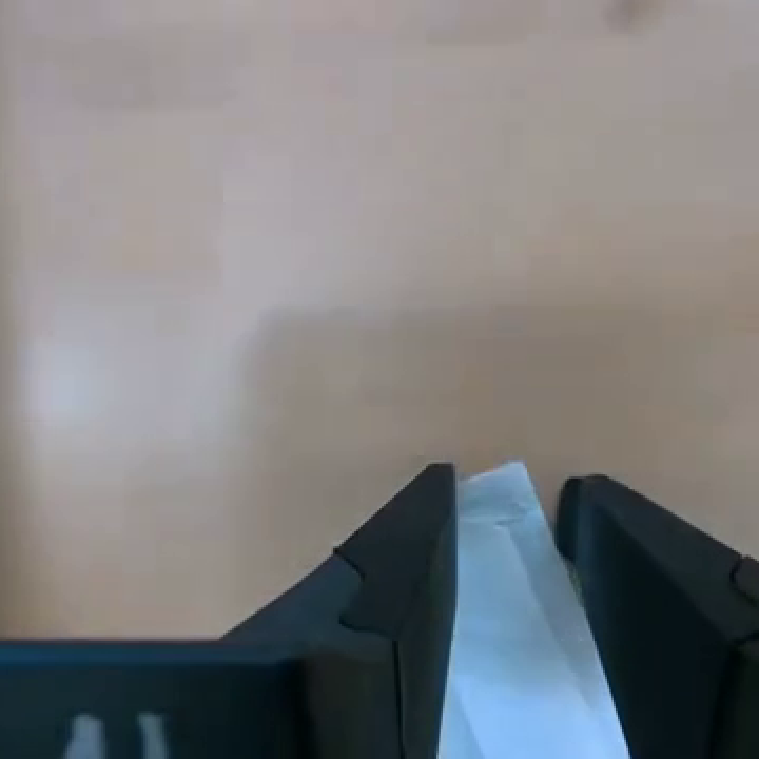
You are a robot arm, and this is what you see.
**Side offset from my fingertips to the white packet located at (509, 612)?**
left: 3 millimetres

**Can you tell how far the white packet located at (509, 612) is from the camera?**
110 millimetres

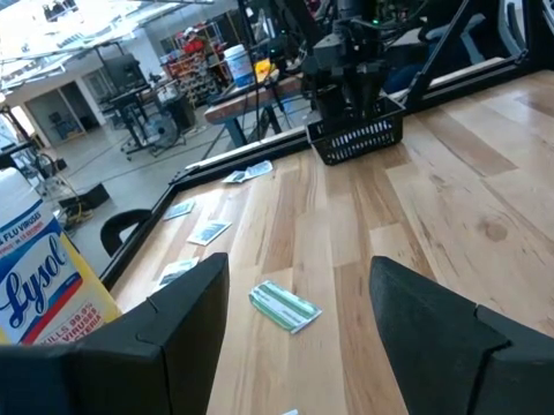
**Can you tell how far the strip located at (285, 306) is from the camera?**
365 millimetres

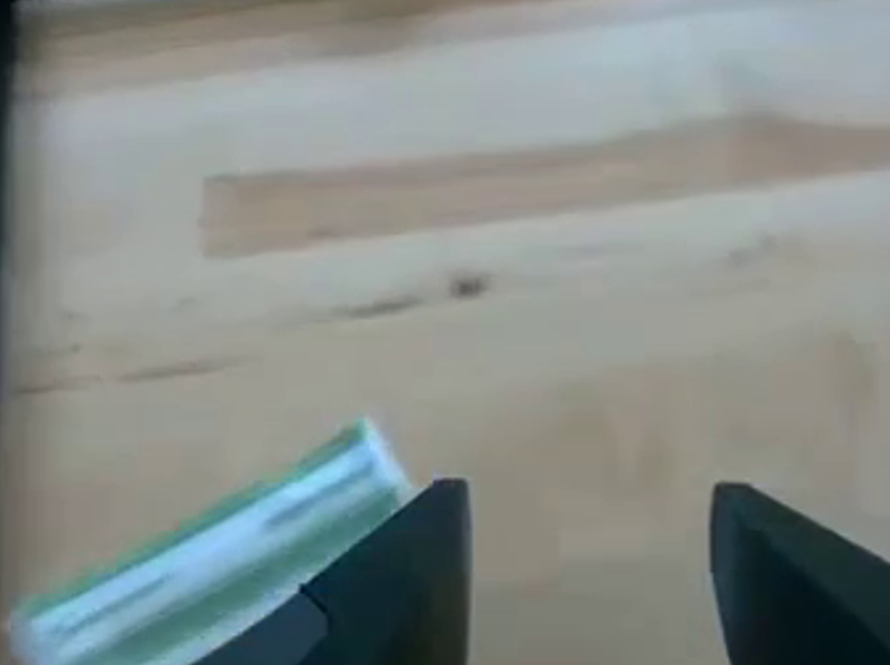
**Can you tell how far the green-white strip packet located at (212, 576) is from the camera?**
200 millimetres

